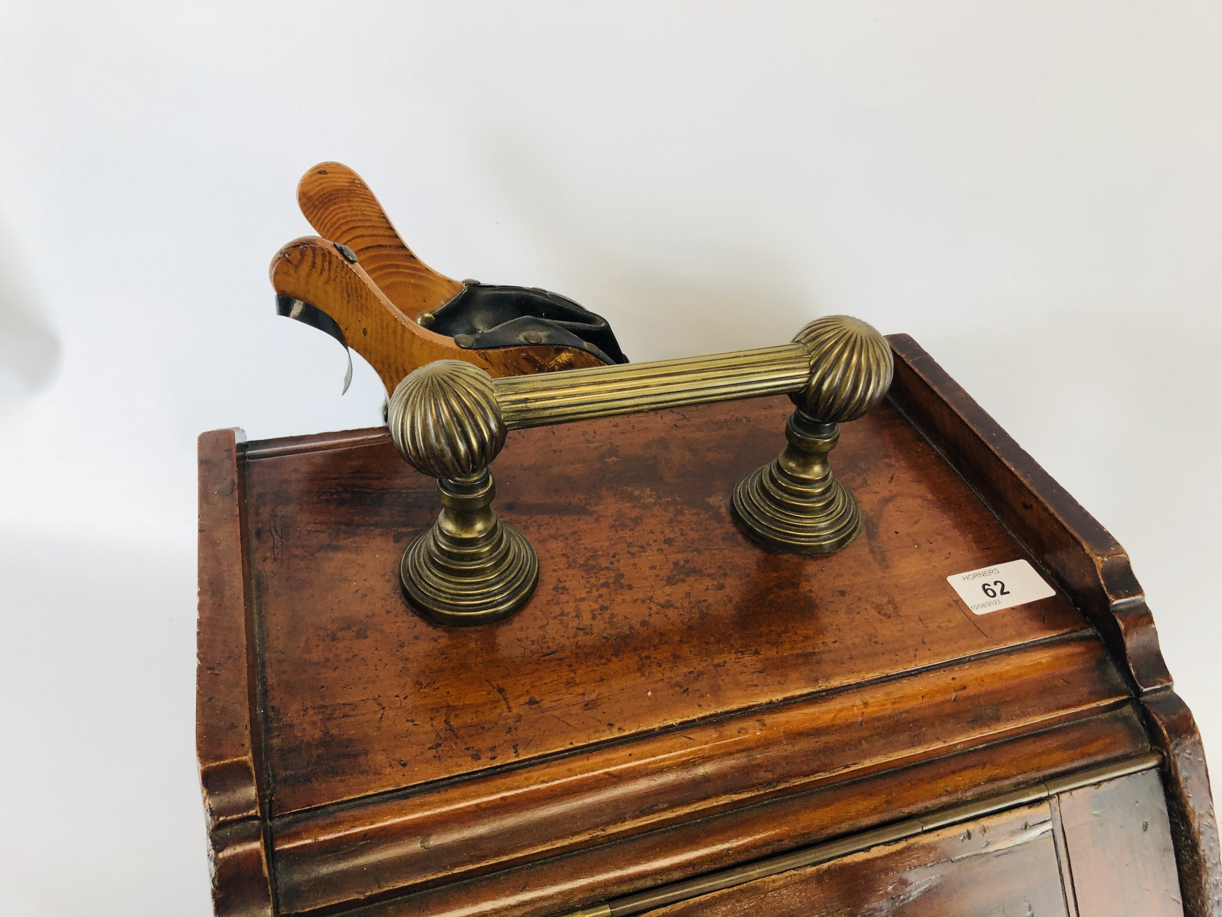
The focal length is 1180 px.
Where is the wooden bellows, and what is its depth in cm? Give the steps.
Pixel: (385, 285)
Edge pixels: (297, 202), (581, 368)
Span in pixels = sqrt((581 - 297)^2 + (368 - 202)^2) = 329 px
Actual span ≈ 14.5 cm
Distance = focal length * actual span / span in pixels = 1180 * 14.5 / 329 = 52.0 cm
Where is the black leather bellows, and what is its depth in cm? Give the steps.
Pixel: (521, 322)
Edge pixels: (421, 317), (614, 334)
Span in pixels = sqrt((614 - 421)^2 + (334 - 317)^2) = 194 px
Actual span ≈ 9.1 cm
Distance = focal length * actual span / span in pixels = 1180 * 9.1 / 194 = 55.4 cm
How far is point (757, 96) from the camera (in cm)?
60.3
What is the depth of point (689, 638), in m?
0.441
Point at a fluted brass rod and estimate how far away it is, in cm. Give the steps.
Pixel: (649, 385)
Edge pixels: (498, 402), (808, 366)
Span in pixels = sqrt((808 - 498)^2 + (402 - 366)^2) = 312 px
Actual span ≈ 11.3 cm
Distance = focal length * actual span / span in pixels = 1180 * 11.3 / 312 = 42.7 cm
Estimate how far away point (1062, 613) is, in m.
0.459
